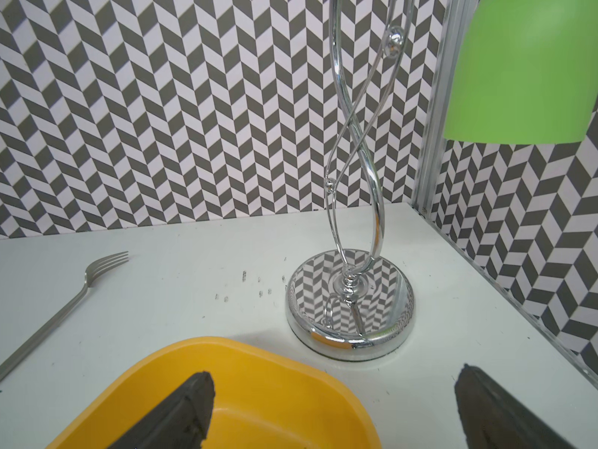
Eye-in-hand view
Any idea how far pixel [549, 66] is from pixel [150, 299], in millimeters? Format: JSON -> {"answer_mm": 388}
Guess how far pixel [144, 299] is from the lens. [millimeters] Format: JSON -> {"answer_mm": 312}
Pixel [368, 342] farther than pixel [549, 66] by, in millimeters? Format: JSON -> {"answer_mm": 109}
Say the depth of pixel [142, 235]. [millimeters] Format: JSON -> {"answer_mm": 437}
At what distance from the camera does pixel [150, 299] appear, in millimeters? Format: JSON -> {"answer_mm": 312}
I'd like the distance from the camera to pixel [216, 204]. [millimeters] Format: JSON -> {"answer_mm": 475}
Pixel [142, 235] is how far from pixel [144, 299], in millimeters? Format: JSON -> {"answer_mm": 159}
